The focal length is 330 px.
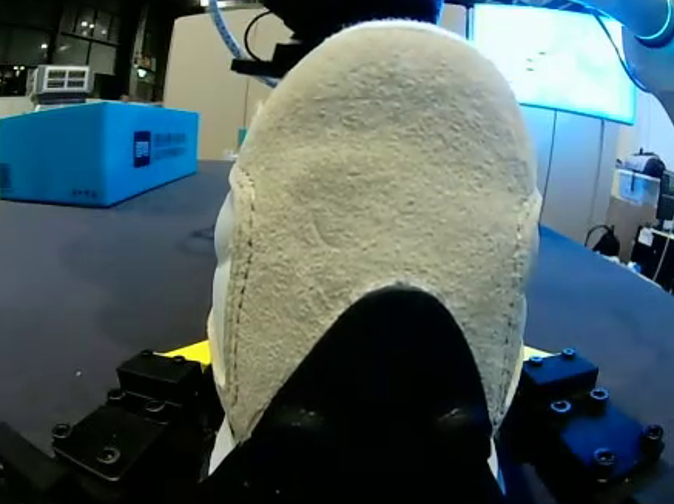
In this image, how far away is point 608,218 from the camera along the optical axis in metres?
2.120

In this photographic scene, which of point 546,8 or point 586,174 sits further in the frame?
point 586,174

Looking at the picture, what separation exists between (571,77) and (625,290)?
5.896 feet

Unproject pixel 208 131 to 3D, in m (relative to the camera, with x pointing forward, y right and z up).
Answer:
(2.292, -1.020, 0.912)

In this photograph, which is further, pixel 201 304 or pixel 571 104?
pixel 571 104

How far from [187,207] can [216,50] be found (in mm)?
2365

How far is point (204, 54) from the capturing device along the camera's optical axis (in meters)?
2.090

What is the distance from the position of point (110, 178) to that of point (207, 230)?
0.190 m

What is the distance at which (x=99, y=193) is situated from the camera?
13.67 inches

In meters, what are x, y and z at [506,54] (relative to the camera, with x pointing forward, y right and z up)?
(1.477, 1.000, 1.150)

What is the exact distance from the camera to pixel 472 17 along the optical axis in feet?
5.023

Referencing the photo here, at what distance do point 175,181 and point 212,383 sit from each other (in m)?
0.590

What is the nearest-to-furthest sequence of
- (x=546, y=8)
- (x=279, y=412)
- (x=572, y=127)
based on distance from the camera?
(x=279, y=412)
(x=546, y=8)
(x=572, y=127)

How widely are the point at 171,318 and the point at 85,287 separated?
8.1 centimetres

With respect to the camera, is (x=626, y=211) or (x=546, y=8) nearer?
(x=546, y=8)

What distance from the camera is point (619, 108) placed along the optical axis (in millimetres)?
1160

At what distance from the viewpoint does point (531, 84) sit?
4.734 feet

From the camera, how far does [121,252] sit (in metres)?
0.240

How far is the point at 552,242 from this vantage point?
0.359 meters

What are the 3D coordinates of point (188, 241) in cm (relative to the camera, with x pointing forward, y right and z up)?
(28.6, -14.0, 0.7)

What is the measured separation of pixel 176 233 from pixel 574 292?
0.375m

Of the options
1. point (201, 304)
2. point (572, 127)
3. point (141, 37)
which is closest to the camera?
point (201, 304)

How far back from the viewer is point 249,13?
1.988 metres
